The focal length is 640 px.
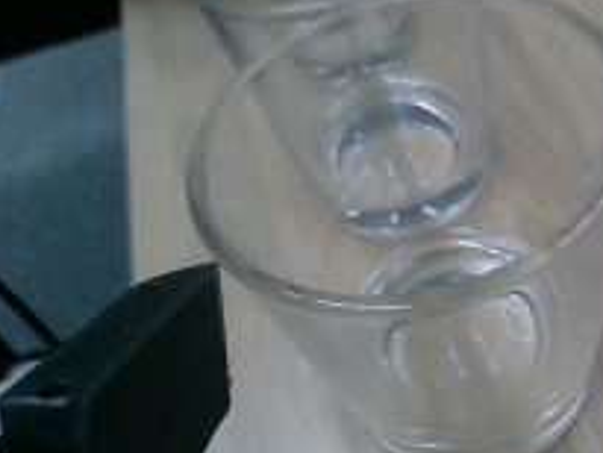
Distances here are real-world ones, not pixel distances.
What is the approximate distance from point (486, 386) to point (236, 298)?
4.08 inches

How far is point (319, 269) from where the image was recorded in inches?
7.06

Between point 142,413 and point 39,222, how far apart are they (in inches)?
51.08

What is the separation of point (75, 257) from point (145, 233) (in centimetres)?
101.6

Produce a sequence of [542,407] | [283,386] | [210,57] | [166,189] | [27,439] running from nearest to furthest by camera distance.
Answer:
1. [27,439]
2. [542,407]
3. [283,386]
4. [166,189]
5. [210,57]

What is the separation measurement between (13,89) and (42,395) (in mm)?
1722

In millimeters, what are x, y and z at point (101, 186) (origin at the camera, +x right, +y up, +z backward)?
(-366, 72, -1305)

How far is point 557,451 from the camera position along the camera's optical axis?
139 millimetres

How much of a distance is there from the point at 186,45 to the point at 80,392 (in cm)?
26.3

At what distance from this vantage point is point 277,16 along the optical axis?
143mm

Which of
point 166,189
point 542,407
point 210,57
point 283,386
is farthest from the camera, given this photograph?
point 210,57

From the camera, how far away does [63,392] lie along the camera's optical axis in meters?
0.065

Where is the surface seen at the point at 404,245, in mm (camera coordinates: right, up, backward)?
(31, -6, -187)

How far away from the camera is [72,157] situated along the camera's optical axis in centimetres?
139.5

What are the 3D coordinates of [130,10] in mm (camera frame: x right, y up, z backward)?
(-82, 107, -346)

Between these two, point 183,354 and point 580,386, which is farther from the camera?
point 580,386

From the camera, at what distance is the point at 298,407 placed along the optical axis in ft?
0.562

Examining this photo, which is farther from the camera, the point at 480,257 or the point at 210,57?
the point at 210,57

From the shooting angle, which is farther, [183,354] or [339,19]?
[339,19]

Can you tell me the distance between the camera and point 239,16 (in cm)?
14.5

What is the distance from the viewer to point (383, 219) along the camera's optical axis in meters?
0.185

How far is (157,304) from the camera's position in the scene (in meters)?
0.084

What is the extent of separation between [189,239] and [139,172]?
47 millimetres
